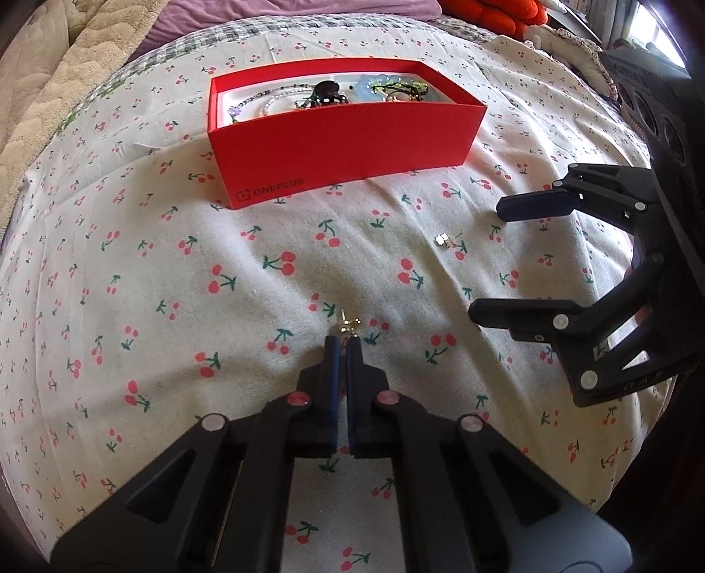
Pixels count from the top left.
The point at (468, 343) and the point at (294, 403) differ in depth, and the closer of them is the point at (294, 403).
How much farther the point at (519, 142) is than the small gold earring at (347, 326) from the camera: 7 centimetres.
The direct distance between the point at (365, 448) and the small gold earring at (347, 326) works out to 7 centimetres.
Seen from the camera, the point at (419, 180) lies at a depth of 17 centimetres.
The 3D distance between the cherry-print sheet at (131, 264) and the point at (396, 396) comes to 16 centimetres.
